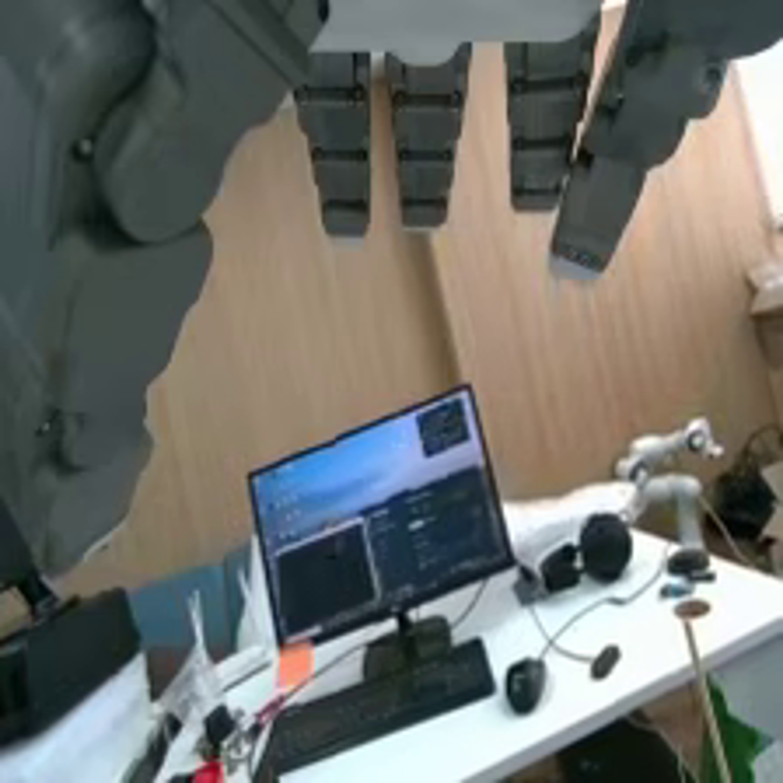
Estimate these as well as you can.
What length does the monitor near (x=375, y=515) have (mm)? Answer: 531 mm
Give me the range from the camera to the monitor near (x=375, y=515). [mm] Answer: 1077 mm
